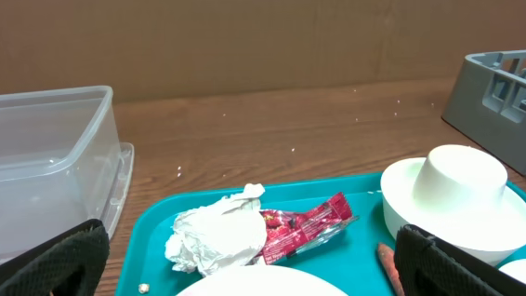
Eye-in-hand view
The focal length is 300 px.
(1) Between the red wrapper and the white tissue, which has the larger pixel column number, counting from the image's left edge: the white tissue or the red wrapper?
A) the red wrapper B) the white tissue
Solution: A)
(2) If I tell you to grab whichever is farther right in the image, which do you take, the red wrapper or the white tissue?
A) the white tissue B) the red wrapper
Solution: B)
